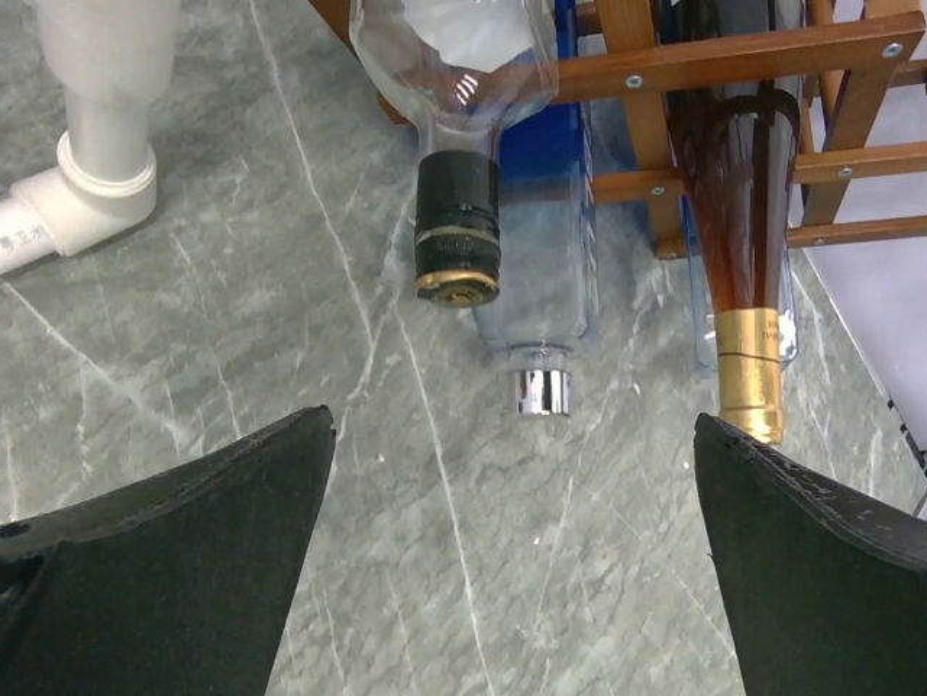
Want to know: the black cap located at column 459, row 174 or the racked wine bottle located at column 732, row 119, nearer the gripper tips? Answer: The black cap
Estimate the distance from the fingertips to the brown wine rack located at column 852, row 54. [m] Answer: About 0.221 meters
